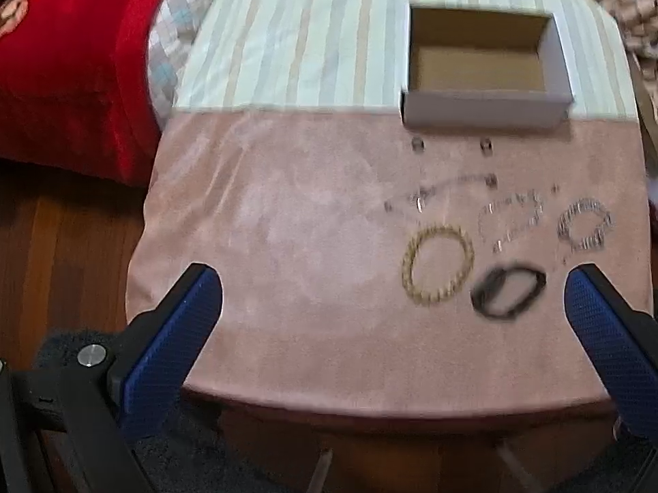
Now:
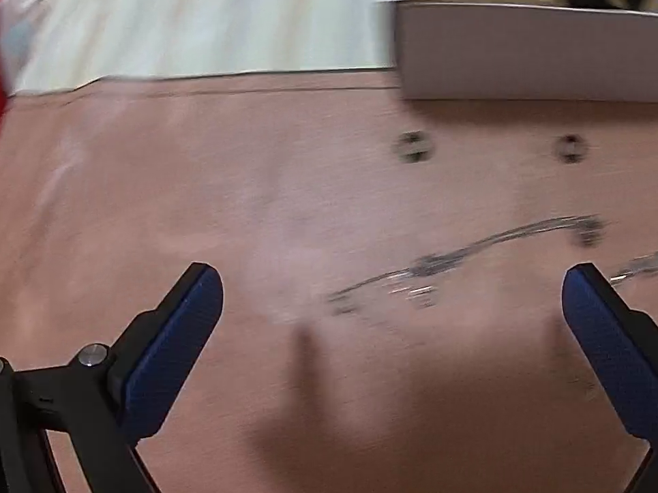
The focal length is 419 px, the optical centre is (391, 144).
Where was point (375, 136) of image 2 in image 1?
[401, 138]
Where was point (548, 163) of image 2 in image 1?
[476, 152]
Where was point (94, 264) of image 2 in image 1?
[258, 199]
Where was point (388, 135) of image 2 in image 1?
[406, 138]
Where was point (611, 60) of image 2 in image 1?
[501, 108]
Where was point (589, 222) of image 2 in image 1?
[493, 177]
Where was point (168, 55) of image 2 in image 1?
[291, 96]
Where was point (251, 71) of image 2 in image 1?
[339, 108]
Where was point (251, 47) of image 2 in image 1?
[338, 95]
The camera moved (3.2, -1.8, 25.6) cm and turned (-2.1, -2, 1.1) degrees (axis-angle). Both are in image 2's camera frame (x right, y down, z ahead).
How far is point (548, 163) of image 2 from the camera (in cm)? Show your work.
In image 1: (476, 152)
Lens distortion: too large to triangulate
Estimated depth ≈ 18.6 cm
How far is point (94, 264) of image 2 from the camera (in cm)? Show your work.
In image 1: (258, 199)
Lens distortion: too large to triangulate
Estimated depth ≈ 17.3 cm
